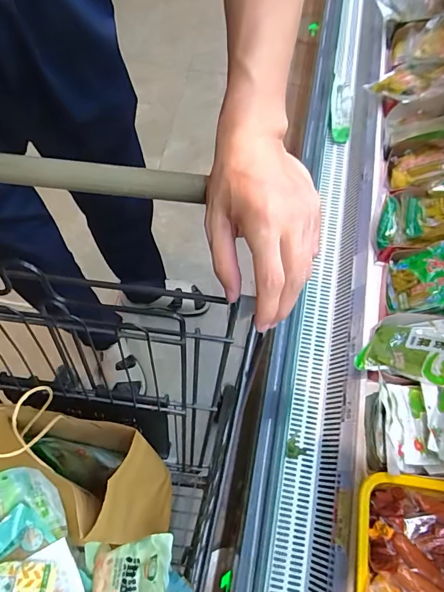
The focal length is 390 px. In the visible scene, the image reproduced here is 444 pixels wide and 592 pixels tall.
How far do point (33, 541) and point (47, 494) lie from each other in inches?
3.02

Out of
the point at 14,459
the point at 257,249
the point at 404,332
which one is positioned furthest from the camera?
the point at 404,332

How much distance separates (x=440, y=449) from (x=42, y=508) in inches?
24.44

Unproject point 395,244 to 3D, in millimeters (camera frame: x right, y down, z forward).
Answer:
(356, -101, 823)

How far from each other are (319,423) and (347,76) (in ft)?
3.350

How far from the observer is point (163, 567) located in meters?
0.491

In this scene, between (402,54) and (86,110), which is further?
(402,54)

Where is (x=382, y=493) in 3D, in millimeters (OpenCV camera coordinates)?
(251, 311, 596)

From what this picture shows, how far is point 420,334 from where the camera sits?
0.713 m

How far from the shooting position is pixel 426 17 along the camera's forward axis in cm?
106.7

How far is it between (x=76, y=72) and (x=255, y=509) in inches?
31.23

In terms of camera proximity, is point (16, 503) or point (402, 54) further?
point (402, 54)

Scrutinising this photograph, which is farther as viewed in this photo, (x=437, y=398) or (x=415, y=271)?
(x=415, y=271)

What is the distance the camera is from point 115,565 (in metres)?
0.536

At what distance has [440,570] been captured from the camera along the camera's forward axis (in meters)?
0.560

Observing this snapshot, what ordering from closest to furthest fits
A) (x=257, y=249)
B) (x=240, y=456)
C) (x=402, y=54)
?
(x=257, y=249) → (x=240, y=456) → (x=402, y=54)

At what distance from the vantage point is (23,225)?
23.97 inches

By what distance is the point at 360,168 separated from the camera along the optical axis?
1.004 metres

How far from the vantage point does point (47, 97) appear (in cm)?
49.4

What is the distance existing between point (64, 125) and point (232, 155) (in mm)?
319

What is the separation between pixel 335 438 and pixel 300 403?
0.107m

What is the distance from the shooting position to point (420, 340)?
701 mm

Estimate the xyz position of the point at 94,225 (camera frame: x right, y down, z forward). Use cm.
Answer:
(-28.9, -15.6, 89.1)
